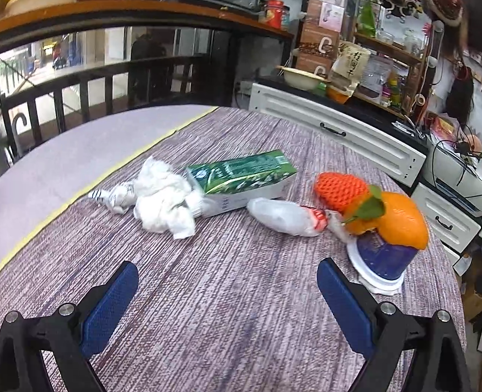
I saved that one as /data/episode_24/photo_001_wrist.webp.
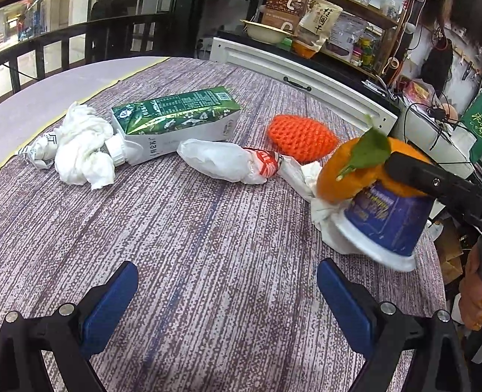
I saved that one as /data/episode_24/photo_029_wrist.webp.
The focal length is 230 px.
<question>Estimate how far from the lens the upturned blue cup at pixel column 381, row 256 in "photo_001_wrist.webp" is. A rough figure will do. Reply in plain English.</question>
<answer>Along the camera's viewing axis, the upturned blue cup at pixel column 381, row 256 in "photo_001_wrist.webp" is 0.20 m out.</answer>
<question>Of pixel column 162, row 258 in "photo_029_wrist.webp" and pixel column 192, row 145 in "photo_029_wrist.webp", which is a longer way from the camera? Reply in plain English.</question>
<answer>Out of pixel column 162, row 258 in "photo_029_wrist.webp" and pixel column 192, row 145 in "photo_029_wrist.webp", the one further from the camera is pixel column 192, row 145 in "photo_029_wrist.webp".</answer>
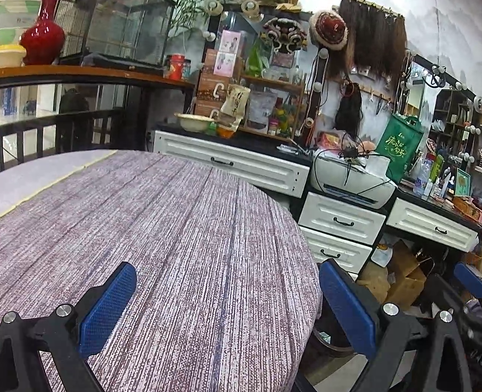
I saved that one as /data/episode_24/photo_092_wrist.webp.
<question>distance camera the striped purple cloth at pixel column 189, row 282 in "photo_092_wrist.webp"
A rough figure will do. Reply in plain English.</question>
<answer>The striped purple cloth at pixel column 189, row 282 in "photo_092_wrist.webp" appears at a camera distance of 0.26 m.</answer>
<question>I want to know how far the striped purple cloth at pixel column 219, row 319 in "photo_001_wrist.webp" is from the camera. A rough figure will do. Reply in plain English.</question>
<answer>The striped purple cloth at pixel column 219, row 319 in "photo_001_wrist.webp" lies at roughly 0.17 m from the camera.</answer>
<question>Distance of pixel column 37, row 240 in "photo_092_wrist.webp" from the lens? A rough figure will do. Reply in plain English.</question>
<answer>Pixel column 37, row 240 in "photo_092_wrist.webp" sits 0.23 m from the camera.</answer>
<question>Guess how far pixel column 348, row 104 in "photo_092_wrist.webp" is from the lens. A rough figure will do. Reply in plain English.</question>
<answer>Pixel column 348, row 104 in "photo_092_wrist.webp" sits 1.15 m from the camera.</answer>
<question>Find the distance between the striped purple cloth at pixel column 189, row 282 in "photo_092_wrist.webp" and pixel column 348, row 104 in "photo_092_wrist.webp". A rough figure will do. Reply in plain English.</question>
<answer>Pixel column 348, row 104 in "photo_092_wrist.webp" lies at a distance from the striped purple cloth at pixel column 189, row 282 in "photo_092_wrist.webp" of about 1.29 m.</answer>
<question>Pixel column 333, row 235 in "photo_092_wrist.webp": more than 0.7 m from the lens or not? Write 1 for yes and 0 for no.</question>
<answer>1</answer>
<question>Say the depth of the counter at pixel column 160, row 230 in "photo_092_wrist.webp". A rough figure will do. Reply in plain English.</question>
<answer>The counter at pixel column 160, row 230 in "photo_092_wrist.webp" lies at roughly 0.35 m from the camera.</answer>
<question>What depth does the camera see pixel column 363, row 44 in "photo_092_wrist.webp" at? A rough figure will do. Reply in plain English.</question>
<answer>The range from the camera to pixel column 363, row 44 in "photo_092_wrist.webp" is 0.99 m.</answer>
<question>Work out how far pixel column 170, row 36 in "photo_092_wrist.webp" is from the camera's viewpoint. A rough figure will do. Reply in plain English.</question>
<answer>The distance between the lens and pixel column 170, row 36 in "photo_092_wrist.webp" is 1.27 m.</answer>
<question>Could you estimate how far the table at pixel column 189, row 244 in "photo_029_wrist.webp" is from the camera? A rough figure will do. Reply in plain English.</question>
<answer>The picture puts the table at pixel column 189, row 244 in "photo_029_wrist.webp" at a depth of 0.16 m.</answer>
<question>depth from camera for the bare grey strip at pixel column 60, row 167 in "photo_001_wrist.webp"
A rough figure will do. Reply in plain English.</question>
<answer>Seen from the camera, the bare grey strip at pixel column 60, row 167 in "photo_001_wrist.webp" lies at a depth of 0.28 m.</answer>
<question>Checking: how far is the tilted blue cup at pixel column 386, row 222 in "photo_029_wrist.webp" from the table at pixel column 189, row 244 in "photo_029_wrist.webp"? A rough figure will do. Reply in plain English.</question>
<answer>From the tilted blue cup at pixel column 386, row 222 in "photo_029_wrist.webp" to the table at pixel column 189, row 244 in "photo_029_wrist.webp" it is 0.14 m.</answer>
